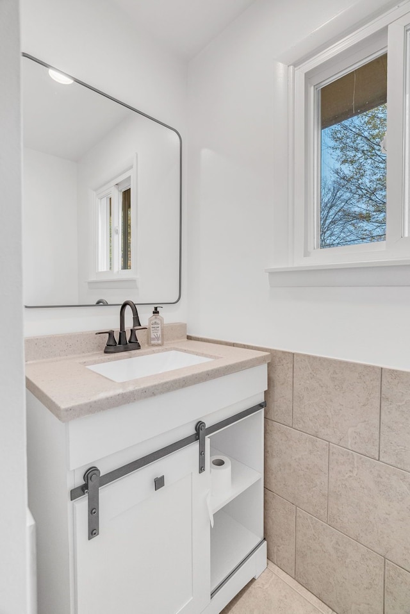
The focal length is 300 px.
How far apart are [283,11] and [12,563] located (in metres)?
1.79

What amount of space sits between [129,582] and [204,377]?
22.5 inches

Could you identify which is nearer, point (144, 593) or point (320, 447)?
point (144, 593)

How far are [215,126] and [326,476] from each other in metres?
1.65

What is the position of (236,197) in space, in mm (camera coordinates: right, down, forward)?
(148, -524, 1412)

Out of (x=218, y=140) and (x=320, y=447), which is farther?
(x=218, y=140)

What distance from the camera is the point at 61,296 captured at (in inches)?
48.7

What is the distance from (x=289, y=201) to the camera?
1.21 m

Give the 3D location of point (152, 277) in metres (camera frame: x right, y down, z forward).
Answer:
(-0.27, -0.15, 1.53)

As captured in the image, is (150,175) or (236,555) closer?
(236,555)

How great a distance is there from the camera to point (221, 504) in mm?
1095

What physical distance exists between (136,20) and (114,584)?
7.04ft

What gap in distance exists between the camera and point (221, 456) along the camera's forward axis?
1299 mm

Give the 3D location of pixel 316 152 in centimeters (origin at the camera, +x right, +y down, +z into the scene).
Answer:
(45, -62, 119)

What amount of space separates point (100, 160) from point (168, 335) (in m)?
0.89

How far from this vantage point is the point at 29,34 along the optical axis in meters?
1.09

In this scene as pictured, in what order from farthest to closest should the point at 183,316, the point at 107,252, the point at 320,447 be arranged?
the point at 183,316, the point at 107,252, the point at 320,447

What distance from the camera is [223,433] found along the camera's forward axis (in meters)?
1.46

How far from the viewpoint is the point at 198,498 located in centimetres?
97

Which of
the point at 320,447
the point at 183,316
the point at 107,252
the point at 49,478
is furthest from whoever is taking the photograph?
the point at 183,316

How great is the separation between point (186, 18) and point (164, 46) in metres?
0.19

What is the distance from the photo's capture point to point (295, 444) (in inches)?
47.4

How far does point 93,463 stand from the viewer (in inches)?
28.6
